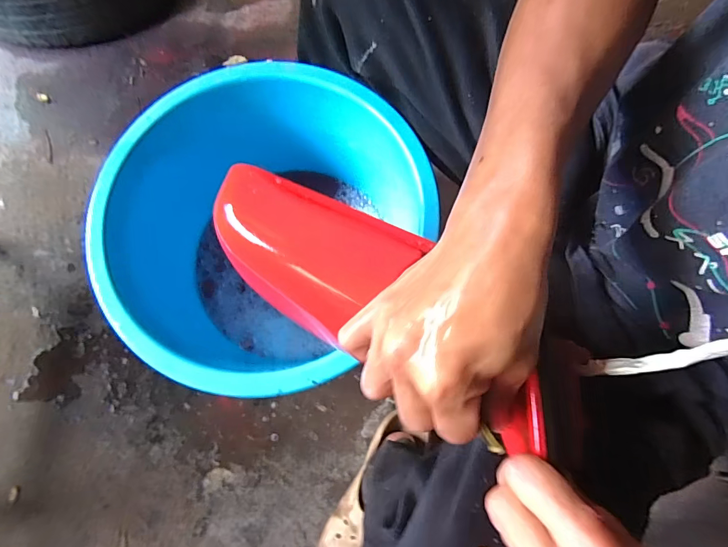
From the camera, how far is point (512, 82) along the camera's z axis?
0.202 metres

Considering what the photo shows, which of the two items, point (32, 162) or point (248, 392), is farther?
point (32, 162)

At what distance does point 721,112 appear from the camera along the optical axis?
0.230m

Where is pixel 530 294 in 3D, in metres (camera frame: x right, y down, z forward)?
(0.071, 0.009, 0.171)

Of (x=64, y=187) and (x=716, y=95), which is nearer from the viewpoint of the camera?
(x=716, y=95)

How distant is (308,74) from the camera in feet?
1.412

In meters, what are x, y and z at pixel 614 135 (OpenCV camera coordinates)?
(0.205, -0.113, 0.330)

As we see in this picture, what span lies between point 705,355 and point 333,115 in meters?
0.402

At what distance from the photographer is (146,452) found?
0.656 m

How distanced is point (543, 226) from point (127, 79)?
3.093ft

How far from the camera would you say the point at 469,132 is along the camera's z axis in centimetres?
34.7

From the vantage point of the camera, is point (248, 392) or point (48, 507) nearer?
point (248, 392)

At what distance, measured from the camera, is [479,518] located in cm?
23.7

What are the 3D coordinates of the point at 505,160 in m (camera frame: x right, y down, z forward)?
(0.065, -0.052, 0.186)

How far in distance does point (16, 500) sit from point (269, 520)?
0.409m

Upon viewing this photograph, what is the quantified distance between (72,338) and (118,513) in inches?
11.67

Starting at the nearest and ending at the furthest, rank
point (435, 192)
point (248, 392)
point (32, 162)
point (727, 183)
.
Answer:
point (727, 183) < point (248, 392) < point (435, 192) < point (32, 162)

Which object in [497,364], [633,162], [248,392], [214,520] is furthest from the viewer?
[214,520]

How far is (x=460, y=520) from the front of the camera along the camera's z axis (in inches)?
9.30

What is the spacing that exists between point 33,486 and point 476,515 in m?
0.751

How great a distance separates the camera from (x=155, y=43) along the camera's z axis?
0.847 meters

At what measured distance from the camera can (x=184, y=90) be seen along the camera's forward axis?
1.409ft

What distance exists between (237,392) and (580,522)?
275mm
